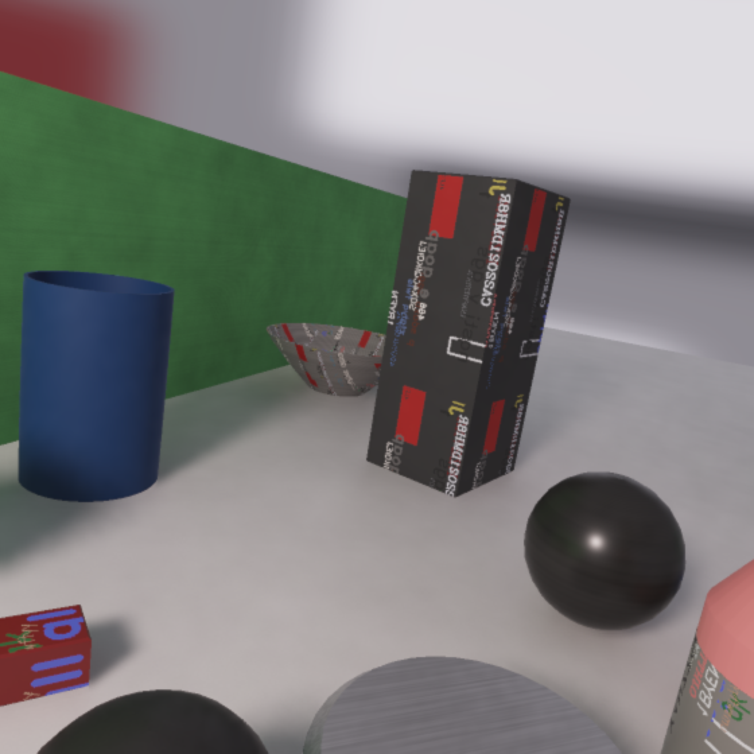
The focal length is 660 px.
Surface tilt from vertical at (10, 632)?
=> About 90 deg.
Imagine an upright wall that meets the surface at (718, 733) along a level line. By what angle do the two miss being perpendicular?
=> About 90 deg.
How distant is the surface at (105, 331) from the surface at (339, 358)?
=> About 26.2 cm.
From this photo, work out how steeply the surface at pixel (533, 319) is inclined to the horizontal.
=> About 90 deg.
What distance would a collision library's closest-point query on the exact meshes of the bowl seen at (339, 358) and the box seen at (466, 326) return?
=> About 7.5 cm.
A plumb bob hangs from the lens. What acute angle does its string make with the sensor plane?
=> About 13 deg.
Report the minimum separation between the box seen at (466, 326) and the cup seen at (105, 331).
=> About 13.7 cm.
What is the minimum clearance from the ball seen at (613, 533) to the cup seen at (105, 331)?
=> About 19.6 cm.
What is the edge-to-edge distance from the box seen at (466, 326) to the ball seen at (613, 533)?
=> About 9.1 cm.
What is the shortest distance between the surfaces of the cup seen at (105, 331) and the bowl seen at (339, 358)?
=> About 19.0 cm.
